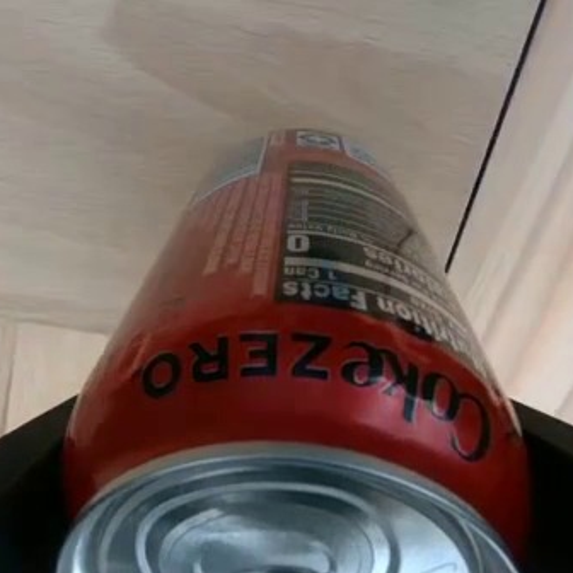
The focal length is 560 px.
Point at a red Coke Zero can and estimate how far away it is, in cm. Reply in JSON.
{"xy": [290, 341], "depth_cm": 6.8}
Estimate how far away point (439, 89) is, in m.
0.165
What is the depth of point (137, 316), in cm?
8.5
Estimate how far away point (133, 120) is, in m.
0.164
